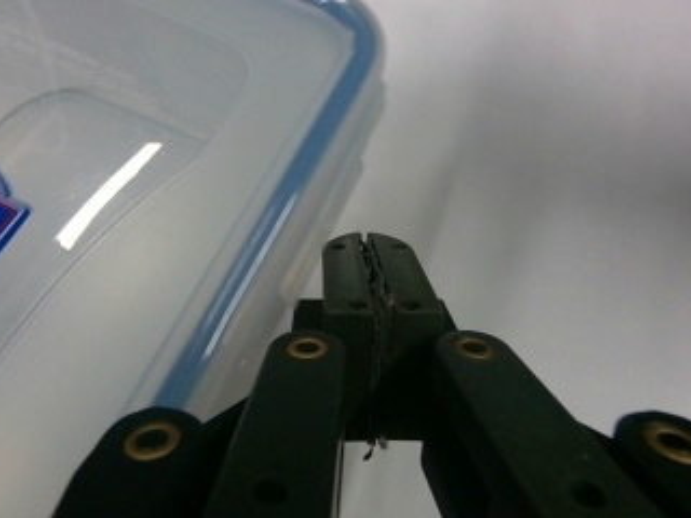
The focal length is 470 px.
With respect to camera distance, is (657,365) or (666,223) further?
(666,223)

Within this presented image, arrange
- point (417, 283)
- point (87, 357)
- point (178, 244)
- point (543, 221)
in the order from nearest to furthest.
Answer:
1. point (417, 283)
2. point (87, 357)
3. point (178, 244)
4. point (543, 221)

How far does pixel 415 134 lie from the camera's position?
0.180 m

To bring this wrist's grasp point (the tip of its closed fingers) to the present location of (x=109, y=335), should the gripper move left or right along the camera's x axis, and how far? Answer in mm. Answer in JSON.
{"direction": "left", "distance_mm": 66}

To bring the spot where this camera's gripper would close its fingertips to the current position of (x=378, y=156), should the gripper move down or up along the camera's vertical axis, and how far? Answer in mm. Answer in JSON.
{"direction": "up", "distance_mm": 45}

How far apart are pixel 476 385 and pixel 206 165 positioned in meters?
0.127

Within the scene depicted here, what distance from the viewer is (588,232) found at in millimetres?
170

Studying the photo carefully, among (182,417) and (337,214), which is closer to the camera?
(182,417)

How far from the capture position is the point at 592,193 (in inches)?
7.00

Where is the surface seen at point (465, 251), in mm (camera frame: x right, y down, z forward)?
(40, -3, 160)

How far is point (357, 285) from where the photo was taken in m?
0.089

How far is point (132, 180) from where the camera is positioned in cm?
15.6

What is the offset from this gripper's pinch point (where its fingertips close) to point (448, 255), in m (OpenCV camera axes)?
(0.031, -0.009, 0.045)

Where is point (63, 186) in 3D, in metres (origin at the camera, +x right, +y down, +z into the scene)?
(-0.092, -0.024, 0.148)

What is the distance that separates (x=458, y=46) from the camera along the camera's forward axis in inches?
8.10

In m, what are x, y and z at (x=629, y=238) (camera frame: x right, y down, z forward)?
(0.100, -0.007, 0.170)

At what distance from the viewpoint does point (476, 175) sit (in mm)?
175

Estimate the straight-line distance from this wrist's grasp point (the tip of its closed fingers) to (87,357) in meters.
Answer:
0.072

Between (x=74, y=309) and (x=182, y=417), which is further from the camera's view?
(x=74, y=309)

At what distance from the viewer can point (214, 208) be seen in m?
0.154

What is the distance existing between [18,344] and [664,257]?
0.666 ft

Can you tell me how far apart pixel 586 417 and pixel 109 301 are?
0.463ft

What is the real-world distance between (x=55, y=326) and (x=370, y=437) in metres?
0.090

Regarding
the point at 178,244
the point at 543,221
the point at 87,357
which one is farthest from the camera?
the point at 543,221

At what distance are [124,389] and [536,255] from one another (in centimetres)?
13.4

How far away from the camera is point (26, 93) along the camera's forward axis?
0.531 feet

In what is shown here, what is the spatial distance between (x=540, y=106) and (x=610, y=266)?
0.072 meters
